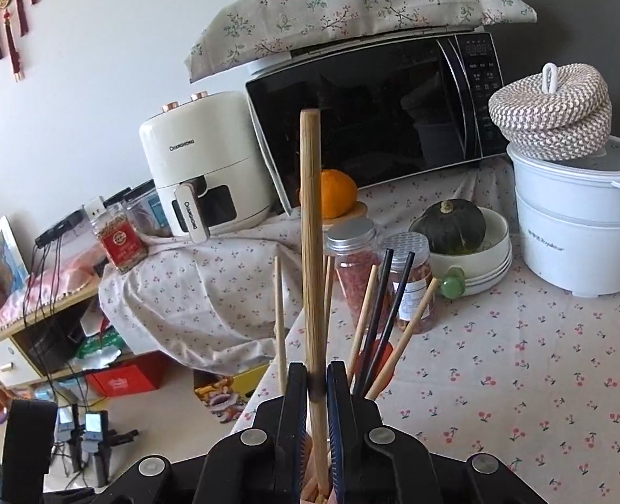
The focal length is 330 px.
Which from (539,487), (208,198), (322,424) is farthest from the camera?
(208,198)

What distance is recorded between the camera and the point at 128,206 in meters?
0.717

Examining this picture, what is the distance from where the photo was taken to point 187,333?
690 mm

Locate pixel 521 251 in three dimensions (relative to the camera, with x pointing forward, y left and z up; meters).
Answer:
(0.433, -0.319, 0.008)

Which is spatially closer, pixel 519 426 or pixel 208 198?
pixel 519 426

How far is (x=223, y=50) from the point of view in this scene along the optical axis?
42.1 cm

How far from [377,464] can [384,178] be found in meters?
0.553

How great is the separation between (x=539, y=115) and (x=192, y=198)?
54.1 cm

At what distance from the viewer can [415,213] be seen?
626 millimetres

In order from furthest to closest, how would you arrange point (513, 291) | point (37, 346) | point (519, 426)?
point (37, 346), point (513, 291), point (519, 426)

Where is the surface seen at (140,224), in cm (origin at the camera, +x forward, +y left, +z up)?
(73.0, 40.7, 7.4)

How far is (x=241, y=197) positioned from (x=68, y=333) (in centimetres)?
75.0

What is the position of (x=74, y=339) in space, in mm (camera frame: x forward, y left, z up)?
(840, 757, -254)

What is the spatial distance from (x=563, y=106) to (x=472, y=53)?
284 millimetres

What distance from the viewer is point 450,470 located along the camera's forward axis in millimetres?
60

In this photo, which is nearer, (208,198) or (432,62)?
(432,62)

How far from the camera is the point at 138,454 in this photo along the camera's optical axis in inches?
27.56

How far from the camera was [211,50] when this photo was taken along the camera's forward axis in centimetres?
41.8

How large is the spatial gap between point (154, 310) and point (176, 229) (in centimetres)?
18.4

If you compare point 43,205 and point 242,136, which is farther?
point 43,205

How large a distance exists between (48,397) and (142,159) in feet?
3.069

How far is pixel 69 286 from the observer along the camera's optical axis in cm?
74.1

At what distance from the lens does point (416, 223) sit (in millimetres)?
470
